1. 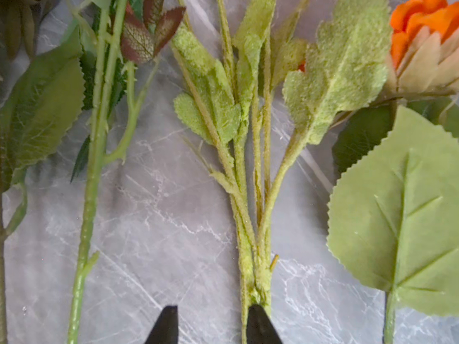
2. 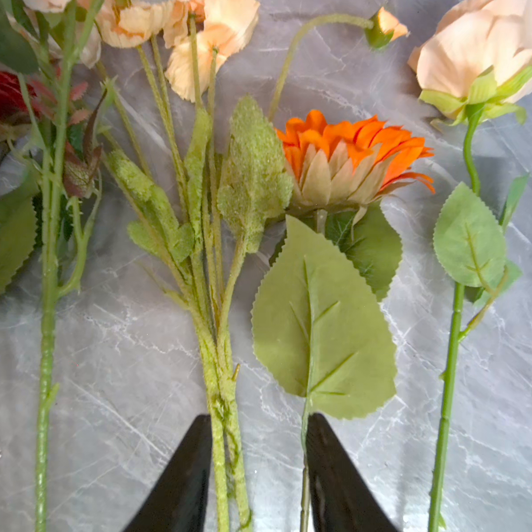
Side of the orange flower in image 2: right.
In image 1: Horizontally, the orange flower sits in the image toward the right.
